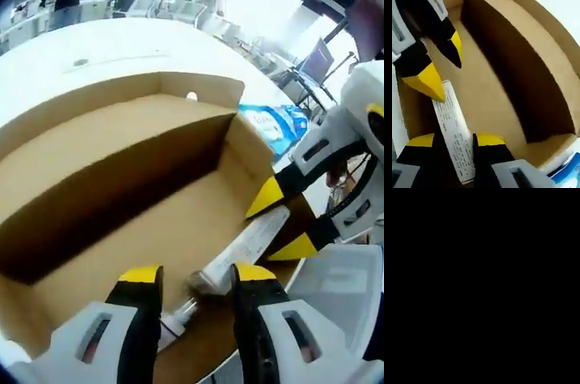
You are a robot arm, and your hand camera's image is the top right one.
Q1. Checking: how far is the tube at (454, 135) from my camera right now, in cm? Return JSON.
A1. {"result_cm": 11.7}

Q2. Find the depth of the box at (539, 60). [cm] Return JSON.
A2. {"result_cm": 12.0}

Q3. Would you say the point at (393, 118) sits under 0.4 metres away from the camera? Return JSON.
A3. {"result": true}

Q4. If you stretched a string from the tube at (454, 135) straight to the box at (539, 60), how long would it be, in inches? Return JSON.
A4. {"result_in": 4.7}

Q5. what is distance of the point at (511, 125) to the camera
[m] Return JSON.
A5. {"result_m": 0.184}

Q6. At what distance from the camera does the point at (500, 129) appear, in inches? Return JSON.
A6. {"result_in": 7.2}

